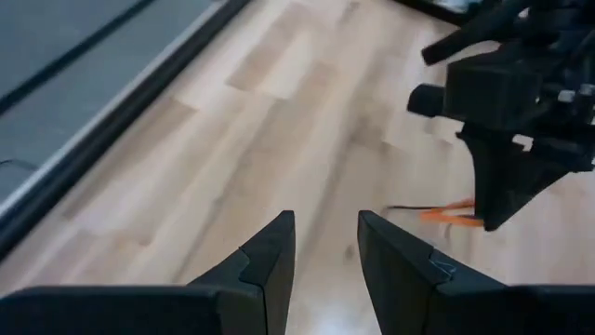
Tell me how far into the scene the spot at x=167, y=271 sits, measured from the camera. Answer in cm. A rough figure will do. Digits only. 27
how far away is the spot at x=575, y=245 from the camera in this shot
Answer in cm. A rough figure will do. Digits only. 35
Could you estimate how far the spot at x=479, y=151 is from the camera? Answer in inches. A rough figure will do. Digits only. 9
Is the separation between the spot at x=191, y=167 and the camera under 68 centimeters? yes
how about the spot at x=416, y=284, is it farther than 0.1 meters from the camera no
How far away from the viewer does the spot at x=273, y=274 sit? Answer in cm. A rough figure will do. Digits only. 6
